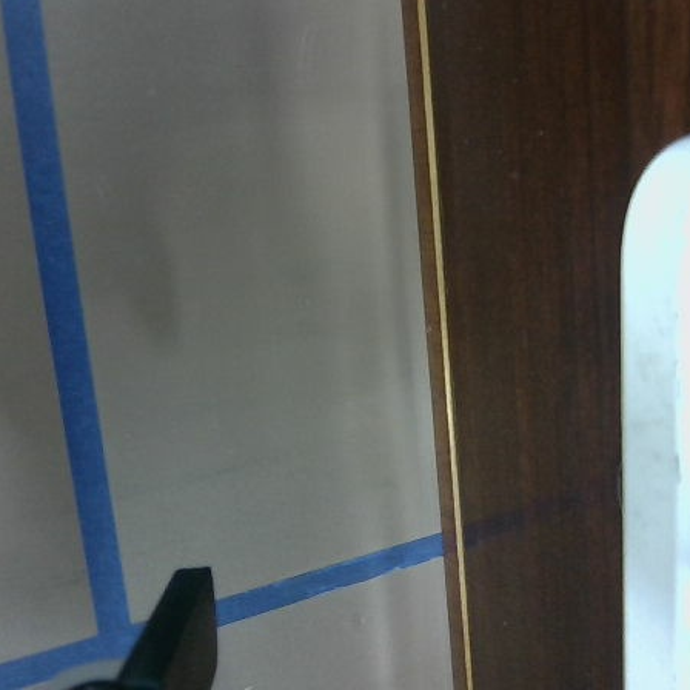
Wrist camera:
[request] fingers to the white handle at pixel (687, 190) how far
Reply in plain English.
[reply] The gap from the gripper tips to the white handle at pixel (687, 190) is around 3.9 inches.
